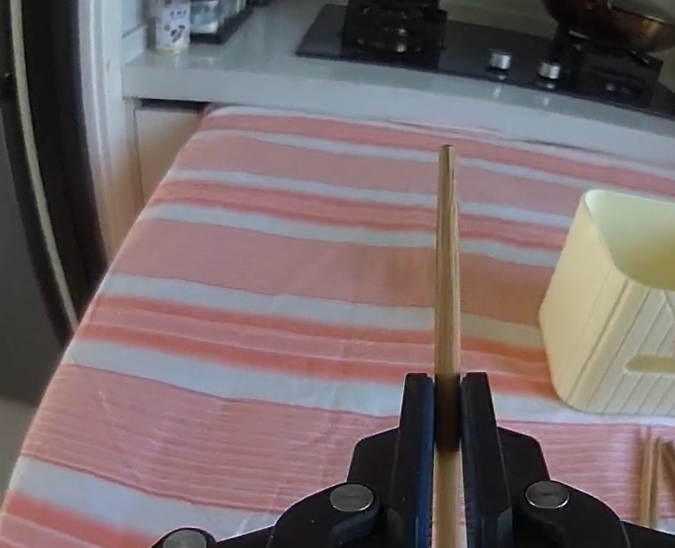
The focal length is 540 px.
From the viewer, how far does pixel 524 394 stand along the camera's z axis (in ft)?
1.245

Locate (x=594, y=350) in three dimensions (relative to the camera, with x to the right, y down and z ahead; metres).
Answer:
(0.173, 0.054, 0.337)

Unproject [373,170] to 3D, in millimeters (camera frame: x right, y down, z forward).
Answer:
(40, -121, 627)

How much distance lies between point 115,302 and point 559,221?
1.546 ft

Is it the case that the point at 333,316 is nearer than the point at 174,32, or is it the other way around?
the point at 333,316

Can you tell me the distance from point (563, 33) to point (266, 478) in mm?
1025

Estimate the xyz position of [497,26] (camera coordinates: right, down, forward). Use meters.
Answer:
(0.367, -0.596, 1.164)

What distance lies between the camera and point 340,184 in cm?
59.4

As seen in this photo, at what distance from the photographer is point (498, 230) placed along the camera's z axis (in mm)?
551

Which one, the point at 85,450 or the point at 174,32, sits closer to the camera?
the point at 85,450

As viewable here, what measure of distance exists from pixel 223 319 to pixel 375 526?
35.8 cm

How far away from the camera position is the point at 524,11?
113.0cm

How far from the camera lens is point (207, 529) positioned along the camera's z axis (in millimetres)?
287

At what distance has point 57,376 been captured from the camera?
0.361 m

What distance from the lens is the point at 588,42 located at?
867mm

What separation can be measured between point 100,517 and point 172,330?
0.160 metres

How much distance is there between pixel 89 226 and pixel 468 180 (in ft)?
1.919

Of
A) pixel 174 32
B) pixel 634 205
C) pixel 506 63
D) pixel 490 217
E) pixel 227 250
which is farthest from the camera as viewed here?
pixel 506 63

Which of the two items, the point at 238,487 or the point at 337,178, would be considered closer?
the point at 238,487

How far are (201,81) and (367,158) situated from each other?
0.280 metres

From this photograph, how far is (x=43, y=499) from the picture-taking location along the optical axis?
0.284m

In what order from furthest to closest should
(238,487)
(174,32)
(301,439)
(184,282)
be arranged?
(174,32) > (184,282) > (301,439) > (238,487)

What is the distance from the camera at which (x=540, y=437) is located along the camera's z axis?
351 mm
